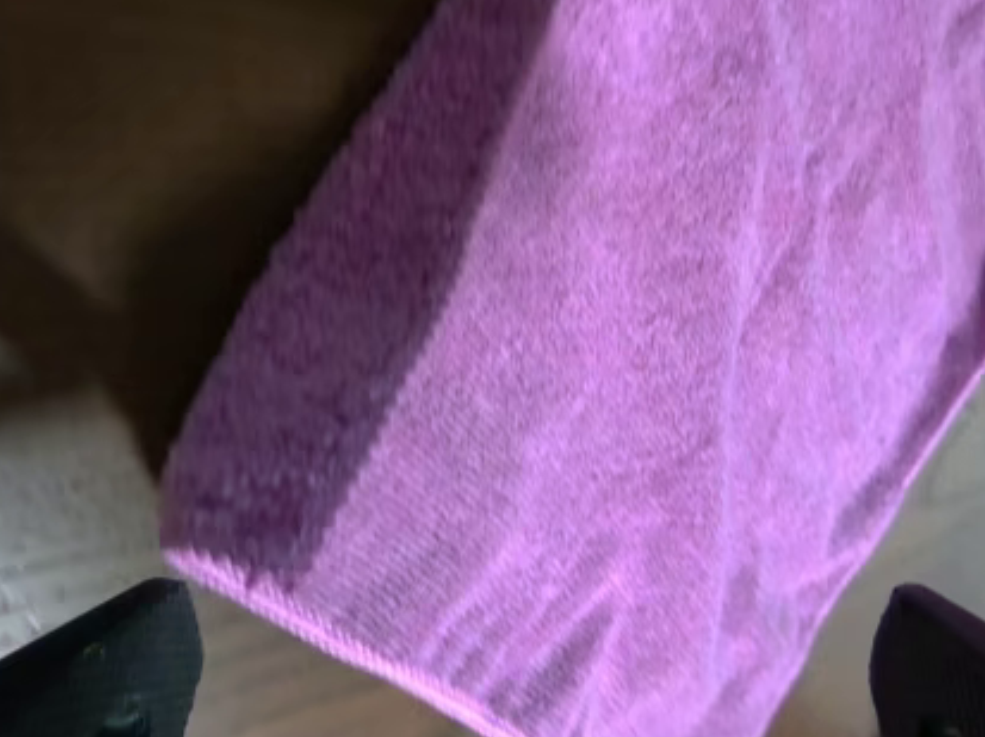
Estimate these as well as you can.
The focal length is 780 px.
Question: How far in front of the tool tip does the purple cloth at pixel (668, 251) sit along the approach axis, ignoring sideways offset?
Answer: The forward distance from the fingertips along the approach axis to the purple cloth is 0.117 metres.

Question: Alignment to the purple cloth, two components please: lateral and vertical.
Answer: In the wrist camera view, aligning the jaws with the purple cloth takes a move of 0.037 metres right and 0.007 metres up.

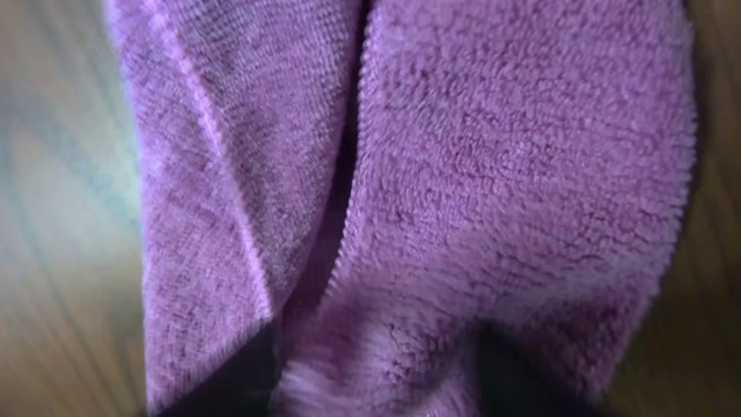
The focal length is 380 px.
Question: How far in front of the tool tip does the purple cloth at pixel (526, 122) sit along the approach axis, ignoring sideways offset?
Answer: The forward distance from the fingertips along the approach axis to the purple cloth is 0.013 metres.

Question: Alignment to the purple cloth, two components please: lateral and vertical.
Answer: In the wrist camera view, aligning the jaws with the purple cloth takes a move of 0.036 metres right and 0.053 metres up.

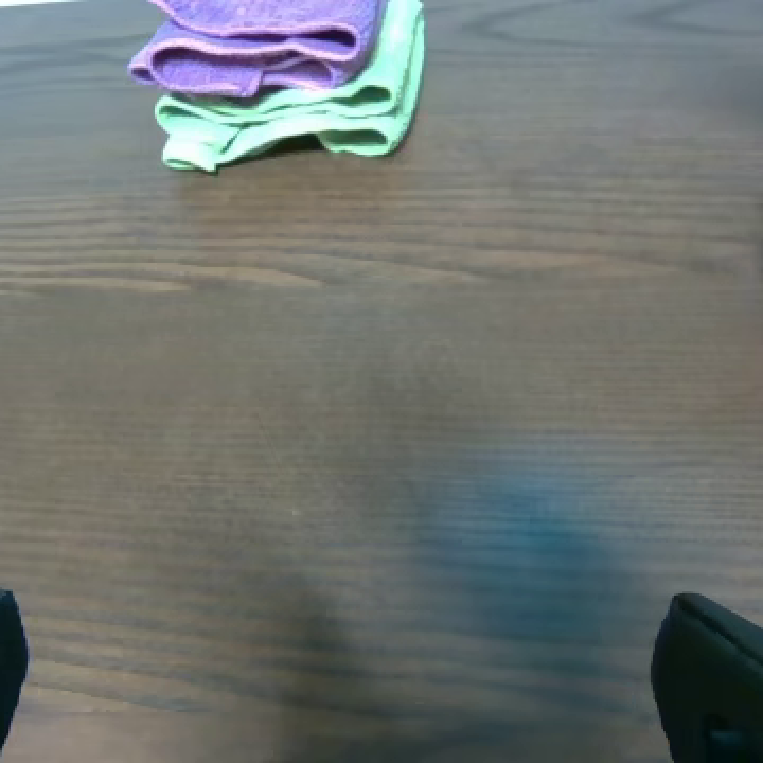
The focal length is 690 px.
Question: How far in front of the tool tip does the purple cloth at pixel (234, 45) sit along the approach axis, ignoring sideways offset?
Answer: The forward distance from the fingertips along the approach axis to the purple cloth at pixel (234, 45) is 0.315 metres.

Question: Alignment to the purple cloth at pixel (234, 45), two components please: lateral and vertical.
Answer: In the wrist camera view, aligning the jaws with the purple cloth at pixel (234, 45) takes a move of 0.049 metres left and 0.073 metres up.

